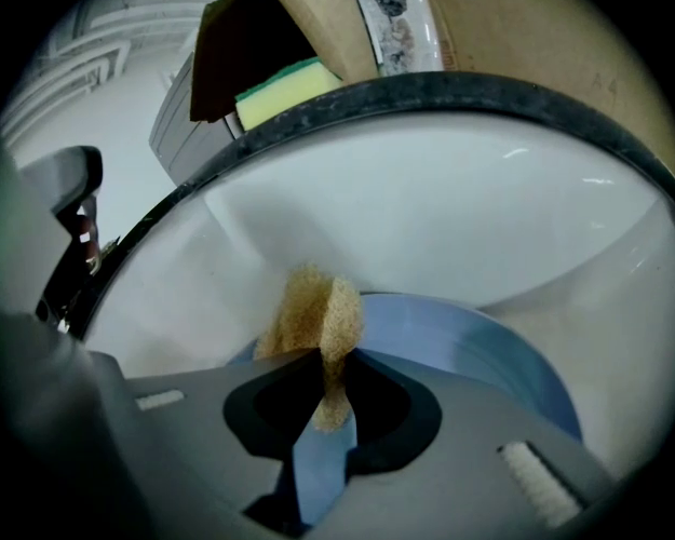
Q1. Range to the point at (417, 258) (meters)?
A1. 0.099m

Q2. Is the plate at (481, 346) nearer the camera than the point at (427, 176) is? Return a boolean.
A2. false

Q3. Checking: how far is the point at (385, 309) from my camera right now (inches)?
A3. 5.0in

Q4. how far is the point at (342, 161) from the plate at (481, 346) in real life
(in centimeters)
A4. 15.6cm

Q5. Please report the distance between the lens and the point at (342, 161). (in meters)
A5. 0.076m

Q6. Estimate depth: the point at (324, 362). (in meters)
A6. 0.096m

